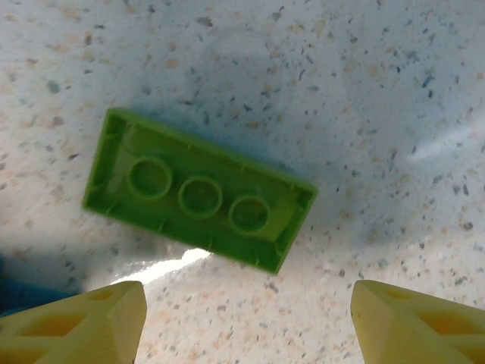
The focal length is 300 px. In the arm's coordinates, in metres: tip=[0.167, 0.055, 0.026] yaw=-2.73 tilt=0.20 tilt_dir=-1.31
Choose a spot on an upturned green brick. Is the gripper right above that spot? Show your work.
Upturned green brick: pixel (198, 199)
Going straight down, the gripper lands at: (246, 266)
Error right in the picture ≈ -0.015 m
Error up in the picture ≈ 0.029 m
Picture right, in the arm's axes = (cos(yaw), sin(yaw)) = (cos(-2.73), sin(-2.73)) = (-0.916, -0.400)
Picture up, in the arm's axes = (-sin(yaw), cos(yaw)) = (0.400, -0.916)
Move = error right × picture right + error up × picture up = -0.015 × (-0.916, -0.400) + 0.029 × (0.400, -0.916) = (0.025, -0.021) m
Target = tip + move = (0.167, 0.055) + (0.025, -0.021) = (0.192, 0.034) m
Distance to move = √(0.025² + (-0.021)²) = 0.033 m
Lined up (within 0.02 m)? 0.033 ≥ 0.02, so no
